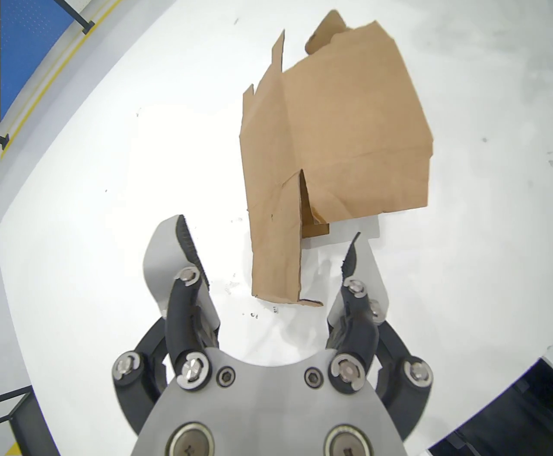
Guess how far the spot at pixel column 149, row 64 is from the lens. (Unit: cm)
28.1cm from the camera.

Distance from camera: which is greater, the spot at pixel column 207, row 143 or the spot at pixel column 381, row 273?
That's the spot at pixel column 207, row 143.

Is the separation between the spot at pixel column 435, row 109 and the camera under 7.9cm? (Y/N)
N.

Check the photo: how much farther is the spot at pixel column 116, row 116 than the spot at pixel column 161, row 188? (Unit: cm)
My estimate is 4.3cm.

